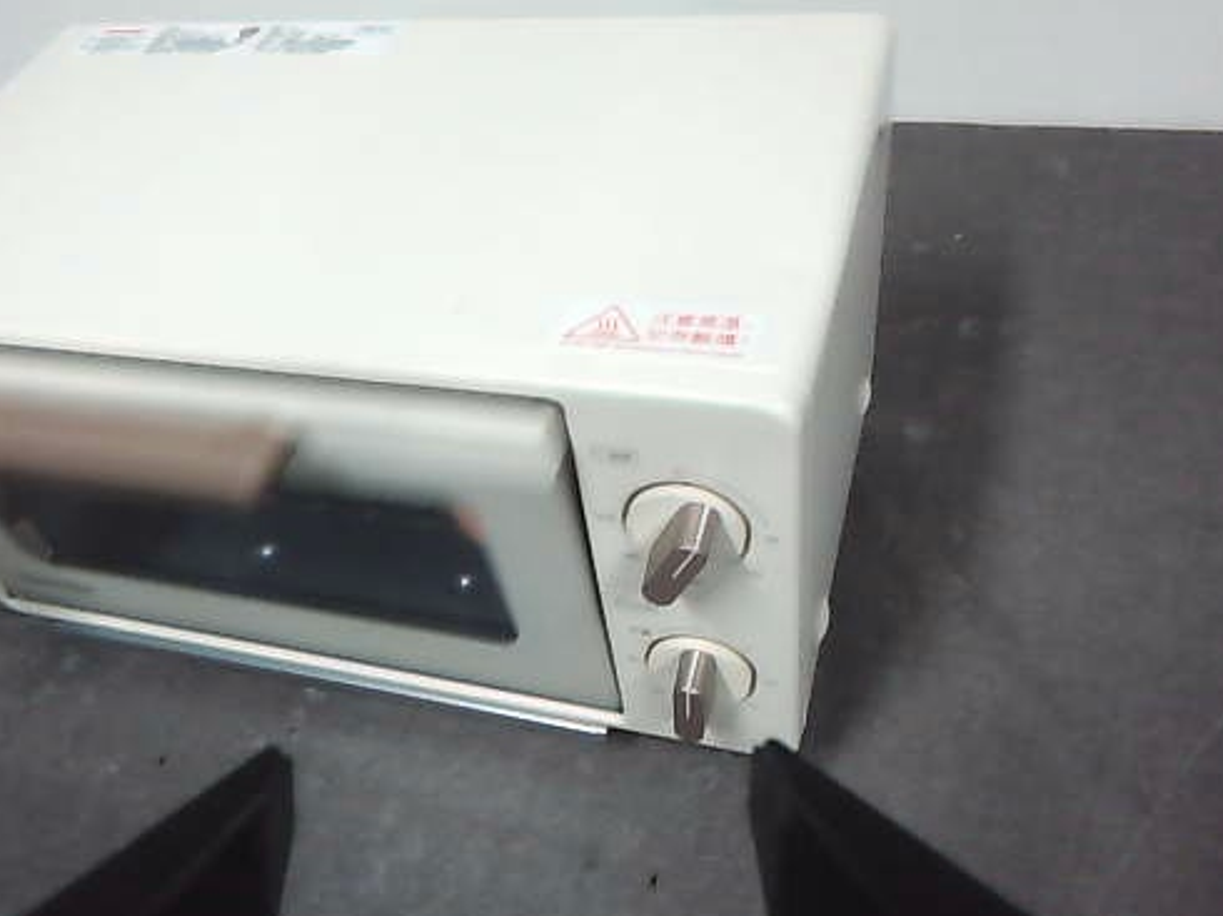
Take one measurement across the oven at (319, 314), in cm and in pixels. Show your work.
True size ≈ 27.0 cm
Edge pixels: (290, 669), (344, 23)
Size in the image = √((344 − 290)² + (669 − 23)²) = 648 px
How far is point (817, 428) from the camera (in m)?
0.311
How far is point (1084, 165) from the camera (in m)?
0.657
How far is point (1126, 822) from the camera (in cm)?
40.2
